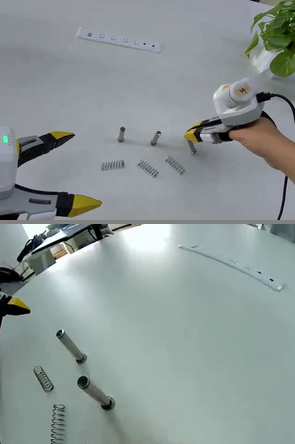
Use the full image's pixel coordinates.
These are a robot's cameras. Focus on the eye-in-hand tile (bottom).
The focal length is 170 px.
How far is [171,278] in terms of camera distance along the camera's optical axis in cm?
33.1

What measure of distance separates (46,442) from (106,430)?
0.294ft

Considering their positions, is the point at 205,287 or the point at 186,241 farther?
the point at 186,241

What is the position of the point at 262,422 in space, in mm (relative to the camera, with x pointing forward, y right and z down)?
(131, 122, 87)

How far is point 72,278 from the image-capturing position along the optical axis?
0.45 meters

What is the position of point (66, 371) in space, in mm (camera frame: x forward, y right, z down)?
(223, -118, 50)

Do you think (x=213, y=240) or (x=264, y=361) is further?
(x=213, y=240)

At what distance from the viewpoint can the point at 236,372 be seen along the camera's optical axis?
0.580ft

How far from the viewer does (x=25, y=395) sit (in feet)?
0.68

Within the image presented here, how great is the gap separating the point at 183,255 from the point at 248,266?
164mm

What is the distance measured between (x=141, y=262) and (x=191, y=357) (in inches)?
12.12

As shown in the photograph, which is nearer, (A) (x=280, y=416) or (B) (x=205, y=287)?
(A) (x=280, y=416)

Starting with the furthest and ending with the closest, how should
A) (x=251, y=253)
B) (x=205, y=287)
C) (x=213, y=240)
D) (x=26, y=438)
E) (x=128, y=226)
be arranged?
1. (x=128, y=226)
2. (x=213, y=240)
3. (x=251, y=253)
4. (x=205, y=287)
5. (x=26, y=438)

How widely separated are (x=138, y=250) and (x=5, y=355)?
18.06 inches

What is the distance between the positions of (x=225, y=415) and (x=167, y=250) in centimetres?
44.0

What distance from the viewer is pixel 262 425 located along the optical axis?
12.9cm

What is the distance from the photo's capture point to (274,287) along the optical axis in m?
0.28

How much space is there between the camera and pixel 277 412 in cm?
13.3

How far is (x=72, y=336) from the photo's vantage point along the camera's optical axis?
0.27 m

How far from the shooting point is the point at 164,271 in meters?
0.36

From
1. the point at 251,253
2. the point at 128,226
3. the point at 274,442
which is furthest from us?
the point at 128,226

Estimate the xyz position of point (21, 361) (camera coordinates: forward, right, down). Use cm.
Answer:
(26.4, -24.5, 4.0)

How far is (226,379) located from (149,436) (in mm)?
106
